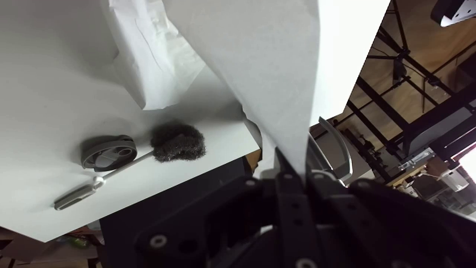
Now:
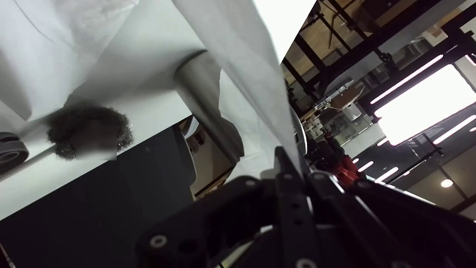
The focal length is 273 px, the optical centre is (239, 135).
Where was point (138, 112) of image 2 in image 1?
[214, 139]
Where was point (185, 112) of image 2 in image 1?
[253, 145]
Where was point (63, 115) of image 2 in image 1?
[161, 128]
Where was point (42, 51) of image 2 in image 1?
[157, 76]
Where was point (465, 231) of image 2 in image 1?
on the gripper
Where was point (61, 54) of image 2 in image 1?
[167, 82]
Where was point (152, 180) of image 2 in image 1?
hidden
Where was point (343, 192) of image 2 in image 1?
on the gripper
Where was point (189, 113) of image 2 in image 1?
[257, 147]
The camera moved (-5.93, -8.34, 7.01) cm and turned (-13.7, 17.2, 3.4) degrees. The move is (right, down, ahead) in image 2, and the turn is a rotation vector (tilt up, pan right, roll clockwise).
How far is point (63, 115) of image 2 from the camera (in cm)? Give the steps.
Same point in image 1: (161, 128)
Lens distortion: small
Corrected for the turn = (161, 128) rotated by (13.7, -17.2, -3.4) degrees = (53, 63)
Parallax in y = 63 − 115 = -52 px
Pixels from centre = 63 − 135 = -72 px
Depth = (focal length × move down − pixels from centre × move ahead) / parallax = (273 × (-8.34) − (-72) × 7.01) / (-52) = (-2276.82 − (-504.72)) / (-52) = -1772.1 / (-52) = 34.1 cm
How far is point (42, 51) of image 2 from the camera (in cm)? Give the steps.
Same point in image 1: (157, 76)
Lens distortion: small
Corrected for the turn = (157, 76) rotated by (13.7, -17.2, -3.4) degrees = (35, -5)
Parallax in y = -5 − 51 = -56 px
Pixels from centre = -5 − 135 = -140 px
Depth = (focal length × move down − pixels from centre × move ahead) / parallax = (273 × (-8.34) − (-140) × 7.01) / (-56) = (-2276.82 − (-981.4)) / (-56) = -1295.42 / (-56) = 23.1 cm
